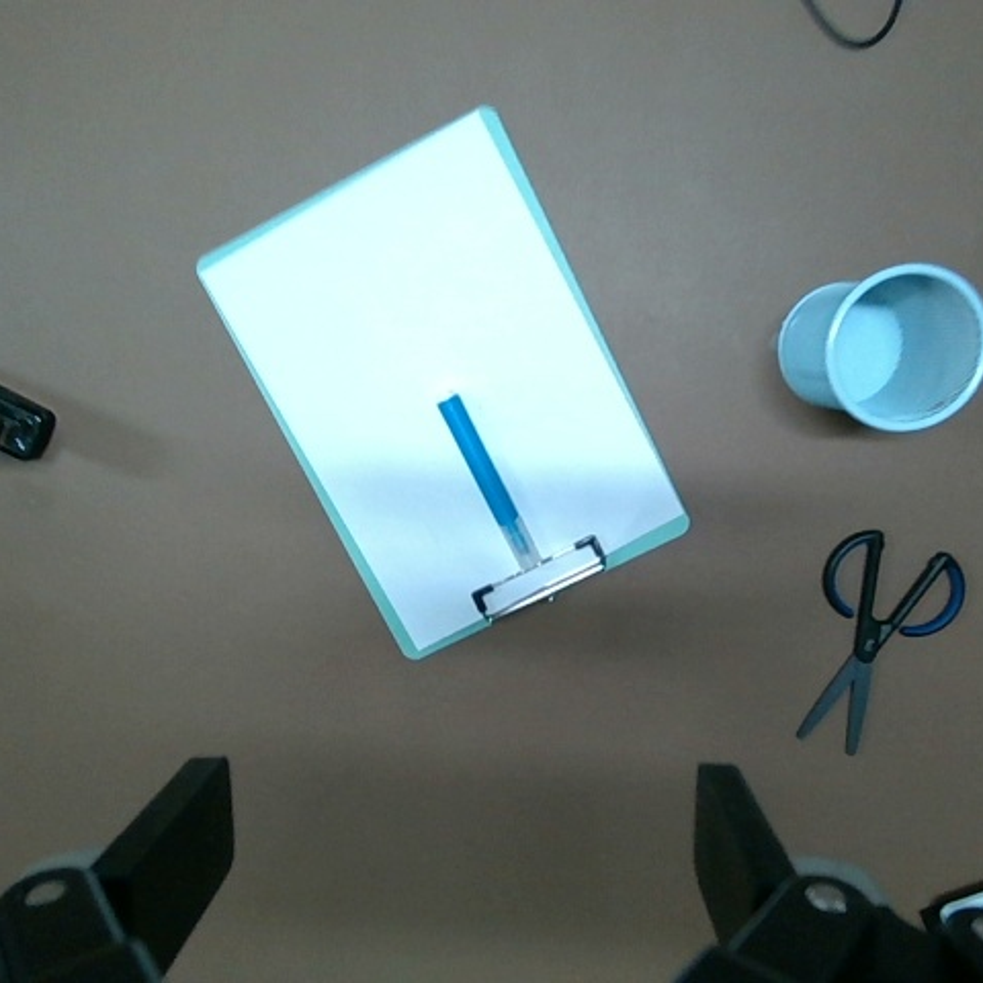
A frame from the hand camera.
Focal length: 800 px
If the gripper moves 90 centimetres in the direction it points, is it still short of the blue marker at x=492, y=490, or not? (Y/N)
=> N
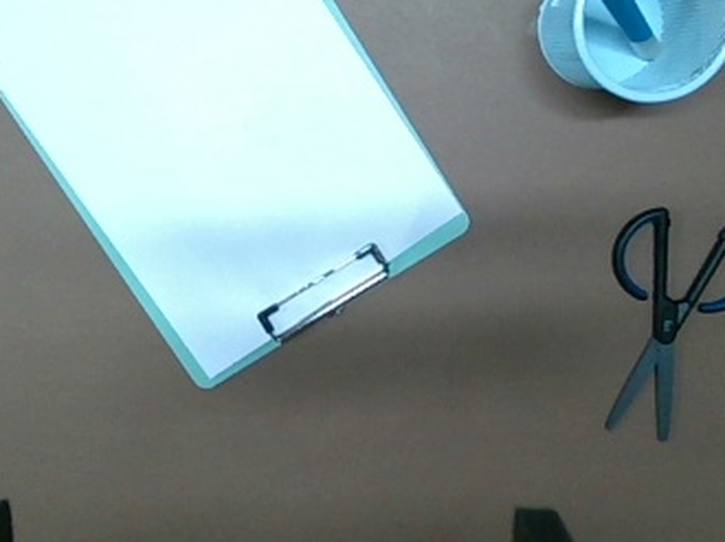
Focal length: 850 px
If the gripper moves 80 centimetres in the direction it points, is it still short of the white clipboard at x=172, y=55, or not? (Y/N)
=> N
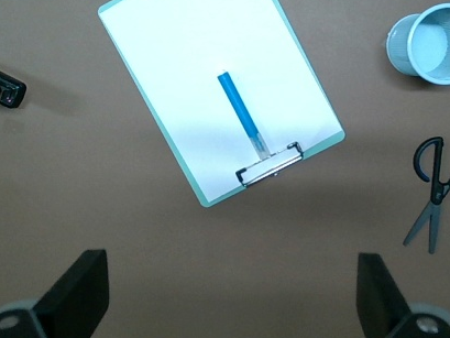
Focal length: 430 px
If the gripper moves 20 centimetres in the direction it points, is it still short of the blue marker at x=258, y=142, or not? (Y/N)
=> Y
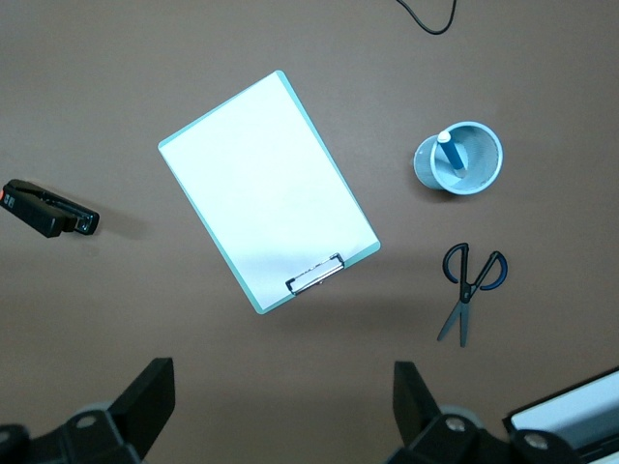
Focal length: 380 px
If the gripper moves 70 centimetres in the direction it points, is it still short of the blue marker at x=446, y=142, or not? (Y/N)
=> N
